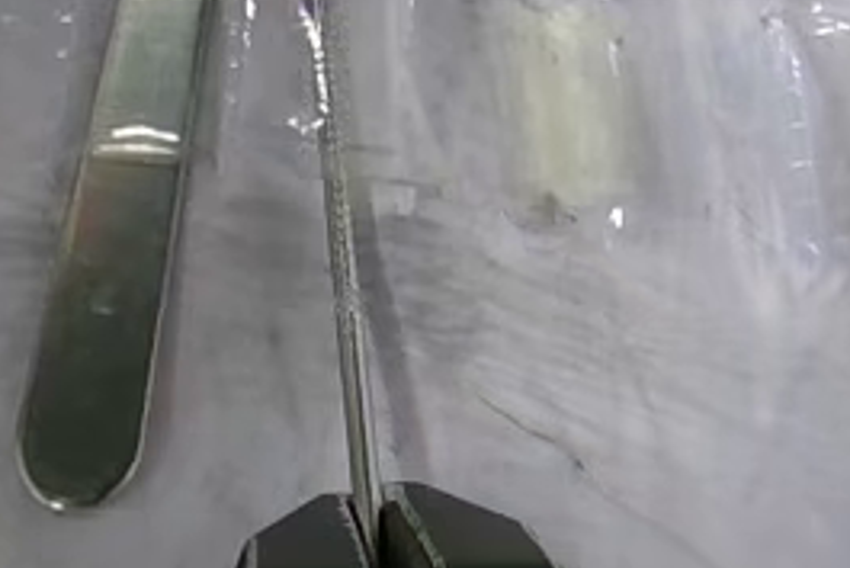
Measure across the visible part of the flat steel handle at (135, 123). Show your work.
True size ~ 1.1 cm
Edge pixels: (89, 115), (190, 134)
Size in pixels = sqrt((190 - 89)**2 + (134 - 115)**2) = 103 px
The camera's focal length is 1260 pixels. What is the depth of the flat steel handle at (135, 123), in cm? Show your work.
Depth = focal length * true size / size in pixels = 1260 * 1.1 / 103 = 13.5 cm
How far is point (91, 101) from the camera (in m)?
0.135
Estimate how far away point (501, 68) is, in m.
0.144
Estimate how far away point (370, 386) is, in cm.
12.4
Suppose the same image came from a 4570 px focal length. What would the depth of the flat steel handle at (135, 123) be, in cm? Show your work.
Depth = focal length * true size / size in pixels = 4570 * 1.1 / 103 = 48.8 cm
